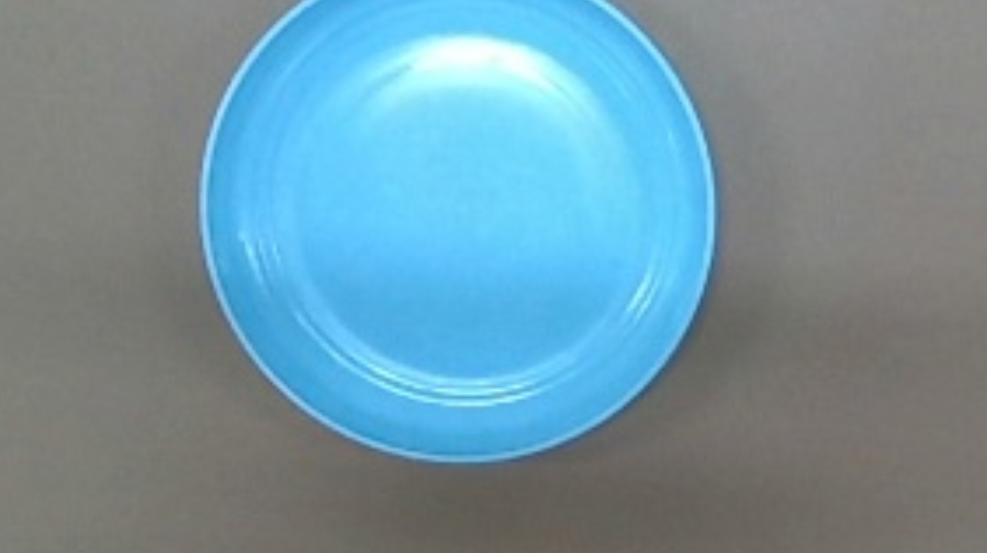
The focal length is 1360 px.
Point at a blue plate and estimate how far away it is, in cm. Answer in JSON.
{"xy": [456, 166], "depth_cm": 53.7}
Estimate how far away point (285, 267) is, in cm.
53.6
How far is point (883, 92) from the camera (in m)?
0.542
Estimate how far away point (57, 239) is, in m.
0.546
